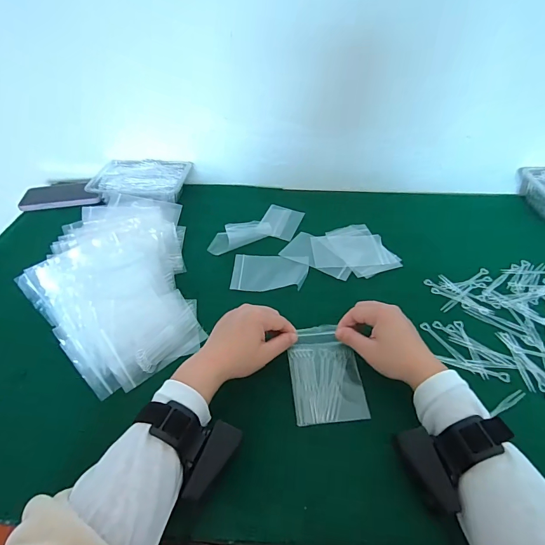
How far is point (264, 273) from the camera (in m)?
0.551
